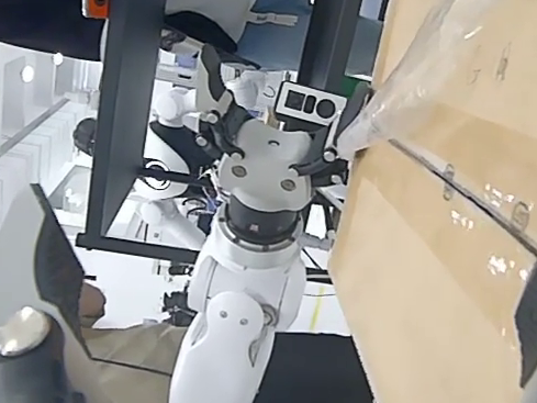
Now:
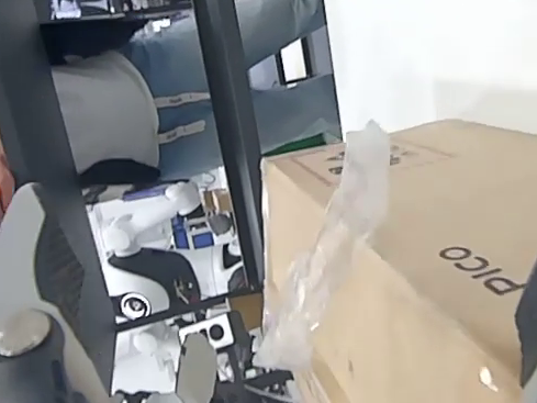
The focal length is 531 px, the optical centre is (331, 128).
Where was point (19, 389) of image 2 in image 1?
on the gripper
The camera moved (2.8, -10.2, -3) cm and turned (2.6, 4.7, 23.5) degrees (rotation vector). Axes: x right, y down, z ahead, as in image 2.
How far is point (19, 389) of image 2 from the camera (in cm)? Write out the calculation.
Same point in image 1: it moves with the camera, so can't triangulate
Depth ~ 7.2 cm
